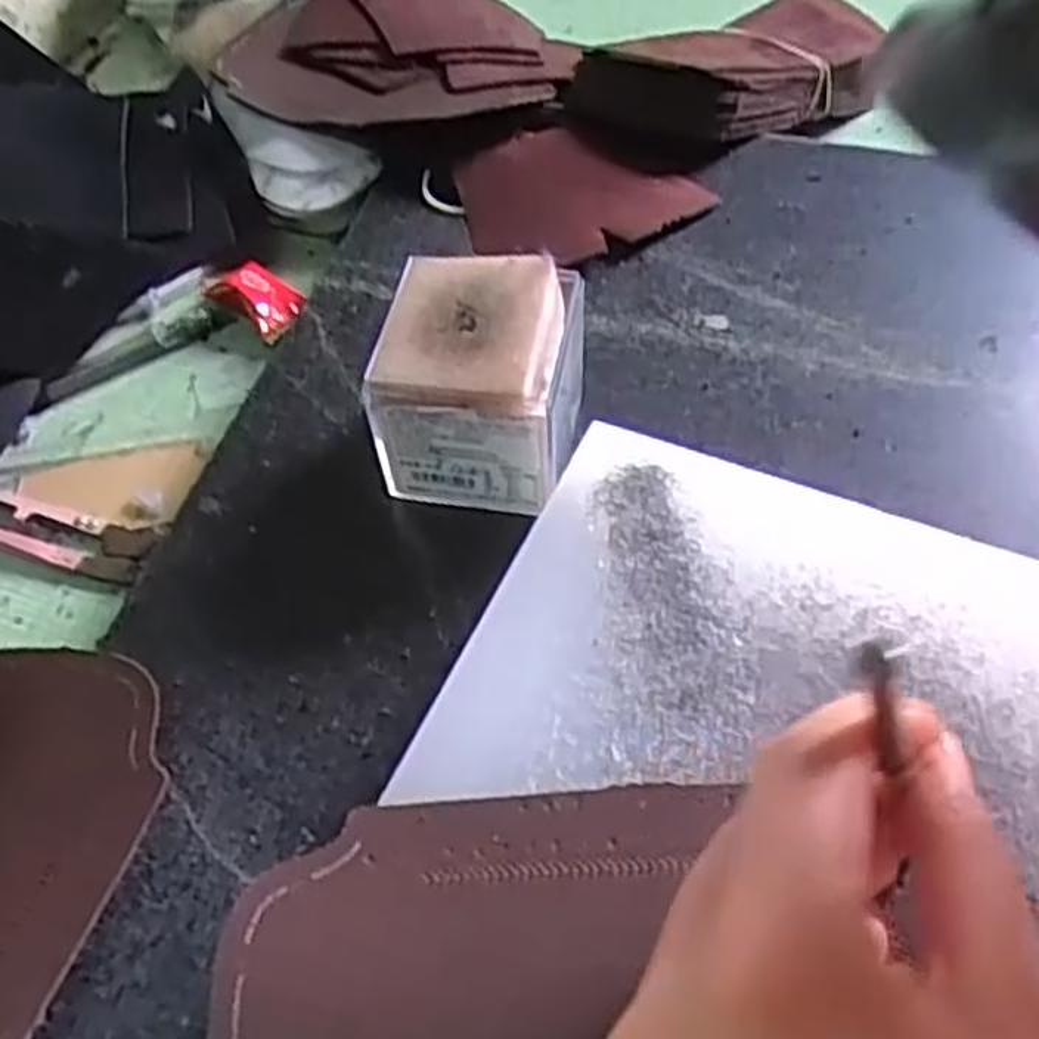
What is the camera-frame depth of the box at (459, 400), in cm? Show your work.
Edges: (477, 255), (477, 510)
True span across the view ≈ 7.8 cm
Span in the image = 510 - 255 = 255 px
Focal length ≈ 1040 px
Depth = focal length * true span / span in the image = 1040 * 7.8 / 255 = 31.8 cm
